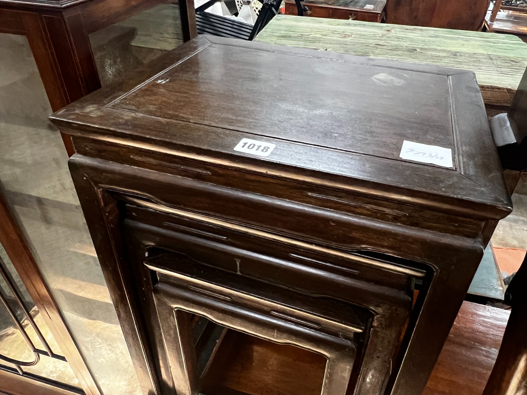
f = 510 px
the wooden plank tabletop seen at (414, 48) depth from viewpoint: 147.8 cm.
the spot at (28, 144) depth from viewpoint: 99.1 cm.
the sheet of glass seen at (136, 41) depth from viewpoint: 102.6 cm.
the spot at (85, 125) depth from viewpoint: 77.3 cm.
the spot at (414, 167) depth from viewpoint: 72.4 cm.
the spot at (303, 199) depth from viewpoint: 74.2 cm.
